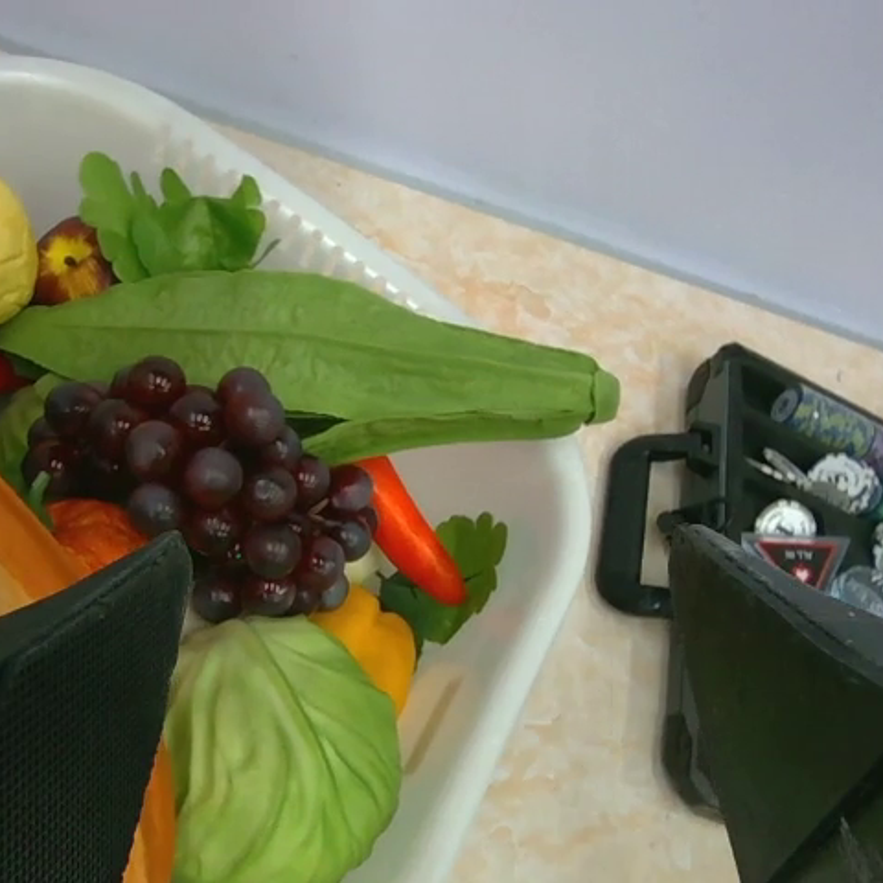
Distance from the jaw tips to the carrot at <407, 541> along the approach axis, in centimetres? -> 12.6 centimetres more.
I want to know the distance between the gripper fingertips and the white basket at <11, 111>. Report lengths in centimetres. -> Looks like 30.8 centimetres.
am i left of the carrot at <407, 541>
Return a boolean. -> false
